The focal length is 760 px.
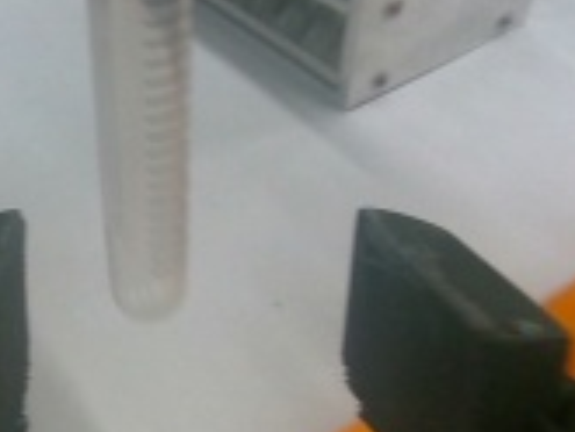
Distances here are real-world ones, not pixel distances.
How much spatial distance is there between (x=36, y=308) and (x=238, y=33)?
0.567 ft

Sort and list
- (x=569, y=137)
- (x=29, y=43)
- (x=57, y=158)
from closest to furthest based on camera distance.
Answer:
(x=57, y=158) → (x=569, y=137) → (x=29, y=43)

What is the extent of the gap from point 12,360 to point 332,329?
157 millimetres

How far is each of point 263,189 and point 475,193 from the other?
0.073m

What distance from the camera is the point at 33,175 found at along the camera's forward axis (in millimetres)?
278

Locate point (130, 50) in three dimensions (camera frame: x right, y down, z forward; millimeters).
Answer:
(-23, -25, 112)

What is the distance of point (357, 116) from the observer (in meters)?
0.310

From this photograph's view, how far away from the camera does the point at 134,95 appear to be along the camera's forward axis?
11.5 cm

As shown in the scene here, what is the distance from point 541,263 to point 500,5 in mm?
128

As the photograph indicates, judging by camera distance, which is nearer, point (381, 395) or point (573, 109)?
point (381, 395)

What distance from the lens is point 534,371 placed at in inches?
3.08

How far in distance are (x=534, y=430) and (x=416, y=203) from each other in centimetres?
19.8

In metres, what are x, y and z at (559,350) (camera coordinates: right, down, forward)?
(0.025, 0.013, 0.078)

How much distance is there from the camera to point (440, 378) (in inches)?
3.32

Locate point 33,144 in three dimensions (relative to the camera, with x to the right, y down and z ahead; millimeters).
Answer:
(-101, -29, 292)

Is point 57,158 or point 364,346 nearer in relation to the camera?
point 364,346

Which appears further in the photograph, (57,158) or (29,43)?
(29,43)

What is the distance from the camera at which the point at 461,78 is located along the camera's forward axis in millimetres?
330

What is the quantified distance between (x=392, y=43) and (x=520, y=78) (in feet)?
0.195

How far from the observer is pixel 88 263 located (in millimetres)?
248

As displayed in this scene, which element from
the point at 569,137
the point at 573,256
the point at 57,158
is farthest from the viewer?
the point at 569,137

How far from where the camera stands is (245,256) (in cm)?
25.5

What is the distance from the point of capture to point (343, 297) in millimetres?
244
